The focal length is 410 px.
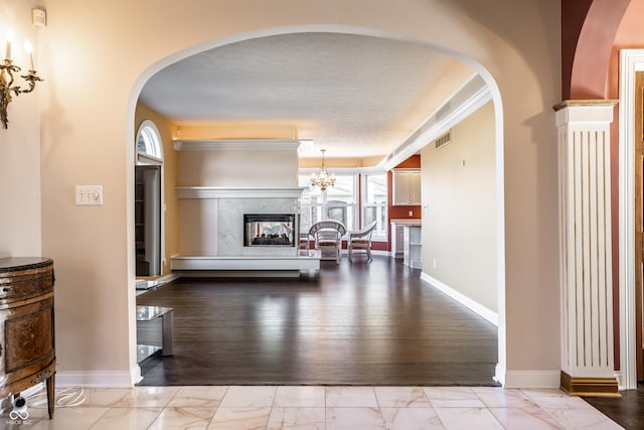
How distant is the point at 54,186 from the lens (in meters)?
2.64

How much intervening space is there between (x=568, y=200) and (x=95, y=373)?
3.19 m

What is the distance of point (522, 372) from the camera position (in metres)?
2.61

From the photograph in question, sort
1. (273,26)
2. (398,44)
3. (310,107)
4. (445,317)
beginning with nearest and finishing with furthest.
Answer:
1. (273,26)
2. (398,44)
3. (445,317)
4. (310,107)

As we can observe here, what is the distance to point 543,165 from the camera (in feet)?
8.59

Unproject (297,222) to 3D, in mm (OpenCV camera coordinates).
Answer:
(-443, 127, 7320)

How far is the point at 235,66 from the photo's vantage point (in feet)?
14.0

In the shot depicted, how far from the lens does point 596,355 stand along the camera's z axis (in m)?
2.50

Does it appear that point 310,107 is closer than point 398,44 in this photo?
No

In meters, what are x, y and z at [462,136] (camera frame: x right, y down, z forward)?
(1.76, -0.98, 5.10)

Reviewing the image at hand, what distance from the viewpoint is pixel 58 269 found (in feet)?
8.64

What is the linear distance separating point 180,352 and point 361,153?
8.06 metres

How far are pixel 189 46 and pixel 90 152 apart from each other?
934 mm

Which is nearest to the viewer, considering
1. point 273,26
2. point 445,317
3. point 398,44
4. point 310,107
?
point 273,26

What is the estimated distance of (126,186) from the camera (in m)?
2.63

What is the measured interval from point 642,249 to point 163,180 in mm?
6106

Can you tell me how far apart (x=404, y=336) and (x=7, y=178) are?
320 cm

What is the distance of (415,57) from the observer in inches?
159

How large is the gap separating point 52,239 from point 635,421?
11.8ft

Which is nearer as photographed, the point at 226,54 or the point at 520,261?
the point at 520,261

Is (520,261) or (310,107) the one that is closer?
(520,261)

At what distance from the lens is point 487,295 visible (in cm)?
433

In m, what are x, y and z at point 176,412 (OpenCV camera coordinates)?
(-0.82, 1.12, 2.31)
